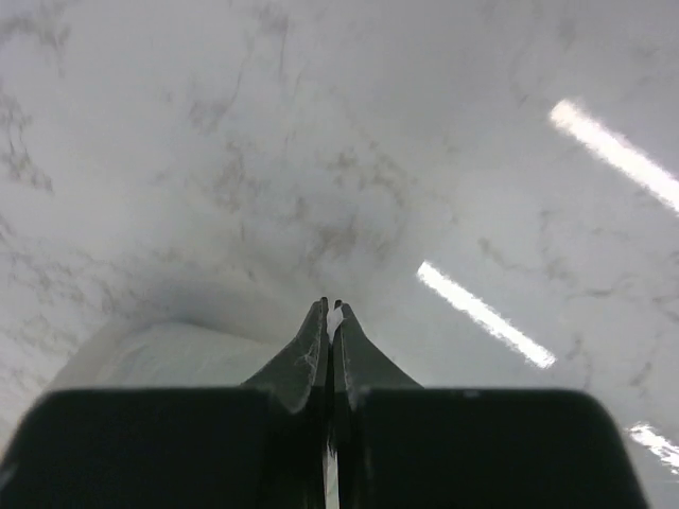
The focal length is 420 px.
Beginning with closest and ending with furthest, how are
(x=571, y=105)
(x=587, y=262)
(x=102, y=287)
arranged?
1. (x=571, y=105)
2. (x=587, y=262)
3. (x=102, y=287)

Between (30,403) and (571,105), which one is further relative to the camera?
(30,403)

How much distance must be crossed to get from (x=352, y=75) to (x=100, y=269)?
9.70 inches

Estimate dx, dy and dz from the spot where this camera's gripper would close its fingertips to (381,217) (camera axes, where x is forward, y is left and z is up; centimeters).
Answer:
(7.8, -2.6, 4.1)

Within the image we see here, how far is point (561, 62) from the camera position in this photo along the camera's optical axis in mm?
173

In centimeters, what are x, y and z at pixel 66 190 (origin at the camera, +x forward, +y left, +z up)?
(30.1, 19.9, 4.8)

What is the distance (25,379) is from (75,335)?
121mm

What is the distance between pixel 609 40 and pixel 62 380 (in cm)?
49.1

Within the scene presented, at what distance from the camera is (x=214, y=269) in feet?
0.921

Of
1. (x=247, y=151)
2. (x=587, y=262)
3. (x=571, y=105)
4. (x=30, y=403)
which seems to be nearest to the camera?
(x=571, y=105)

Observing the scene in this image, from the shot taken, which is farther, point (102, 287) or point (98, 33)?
point (102, 287)

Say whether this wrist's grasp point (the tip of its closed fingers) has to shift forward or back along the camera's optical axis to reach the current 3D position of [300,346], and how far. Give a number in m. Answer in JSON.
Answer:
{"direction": "back", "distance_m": 0.046}

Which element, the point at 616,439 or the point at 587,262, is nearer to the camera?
the point at 616,439

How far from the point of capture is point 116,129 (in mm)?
265

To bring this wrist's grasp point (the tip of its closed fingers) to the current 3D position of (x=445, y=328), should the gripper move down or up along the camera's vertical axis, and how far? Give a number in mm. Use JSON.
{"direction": "down", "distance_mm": 21}

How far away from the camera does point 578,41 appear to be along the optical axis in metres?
0.169

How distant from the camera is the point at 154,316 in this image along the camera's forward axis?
12.57 inches

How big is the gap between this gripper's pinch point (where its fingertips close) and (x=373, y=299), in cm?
10.2

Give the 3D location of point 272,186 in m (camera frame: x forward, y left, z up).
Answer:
(0.242, 0.038, 0.041)

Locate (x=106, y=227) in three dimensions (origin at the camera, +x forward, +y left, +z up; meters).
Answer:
(0.301, 0.169, 0.021)

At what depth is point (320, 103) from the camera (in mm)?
214

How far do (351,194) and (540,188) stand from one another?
0.309 ft

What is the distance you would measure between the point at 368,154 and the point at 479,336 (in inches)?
4.68

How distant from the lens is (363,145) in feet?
0.706

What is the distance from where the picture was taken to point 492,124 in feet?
0.627

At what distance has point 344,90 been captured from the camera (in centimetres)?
20.8

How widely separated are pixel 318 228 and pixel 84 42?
0.183m
